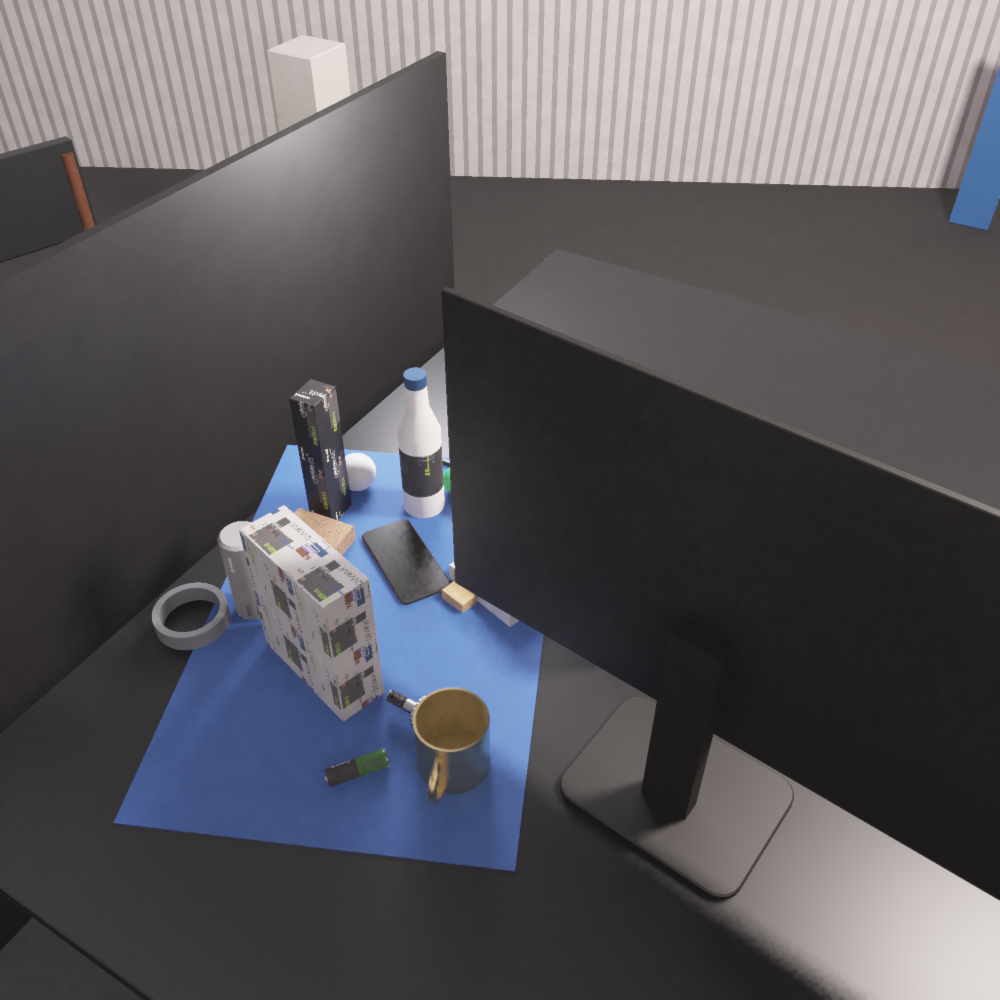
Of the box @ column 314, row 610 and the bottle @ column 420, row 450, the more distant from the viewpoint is the bottle.
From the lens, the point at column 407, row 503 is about 4.6 feet away.
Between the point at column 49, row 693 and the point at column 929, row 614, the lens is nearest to the point at column 929, row 614.
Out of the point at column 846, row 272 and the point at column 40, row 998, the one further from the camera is the point at column 846, row 272.
